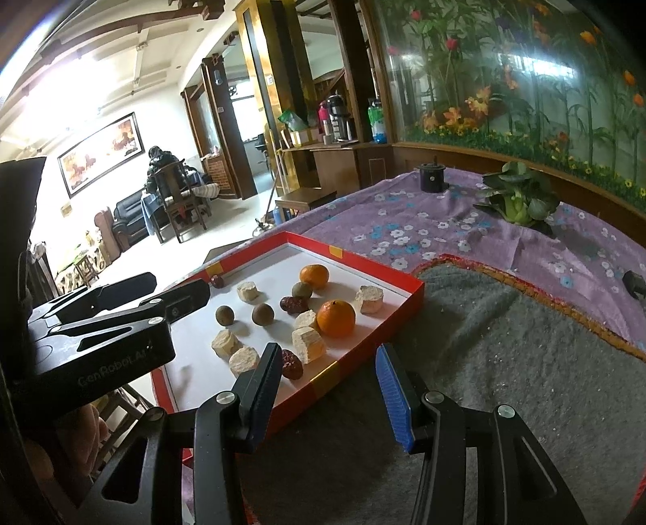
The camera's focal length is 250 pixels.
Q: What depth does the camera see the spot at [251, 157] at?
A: Approximately 3.831 m
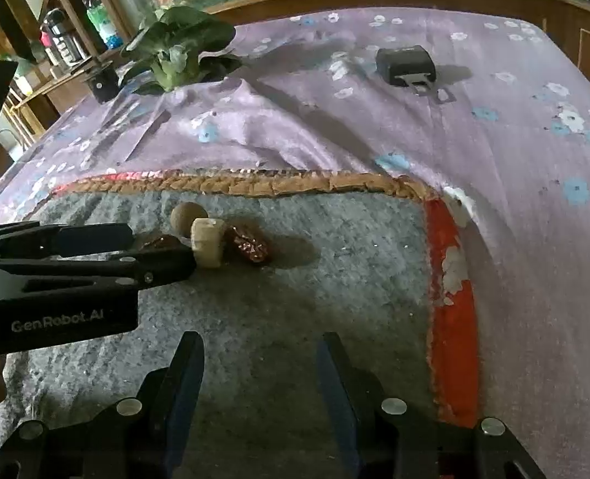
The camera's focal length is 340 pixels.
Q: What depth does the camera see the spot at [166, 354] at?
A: Approximately 0.151 m
